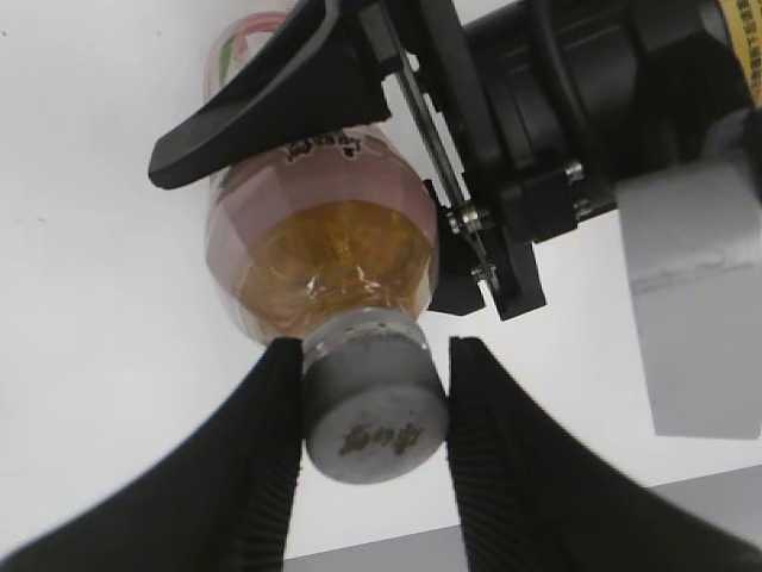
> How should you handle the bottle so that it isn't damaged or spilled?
Grip it firmly but gently around its body, without squeezing hard, and keep its cap closed.
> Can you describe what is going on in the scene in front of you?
A bottle with amber-coloured contents is being held by a black mechanical gripper above a pale surface. Two dark fingers reach in from the bottom of the view, on either side of the bottle's grey cap. A plain grey block-like part is on the right, beside the black gripper.
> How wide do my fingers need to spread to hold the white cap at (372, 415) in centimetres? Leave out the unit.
2.7
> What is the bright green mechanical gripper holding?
The mechanical gripper is black, not bright green, and it is holding a bottle.
